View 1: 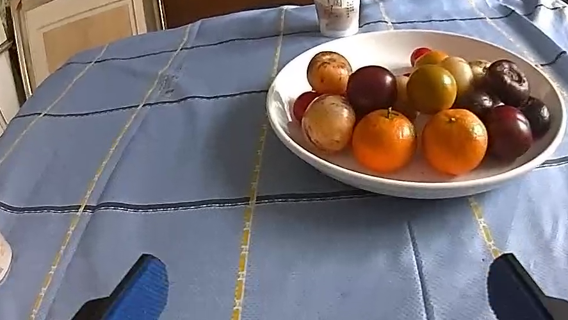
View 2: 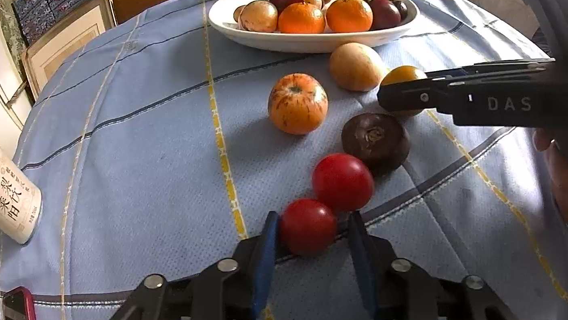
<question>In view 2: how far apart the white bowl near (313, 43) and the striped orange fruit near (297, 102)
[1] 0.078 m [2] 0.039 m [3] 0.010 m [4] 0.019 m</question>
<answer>[1]</answer>
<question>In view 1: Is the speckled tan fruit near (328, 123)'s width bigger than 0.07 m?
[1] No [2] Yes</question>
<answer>[1]</answer>
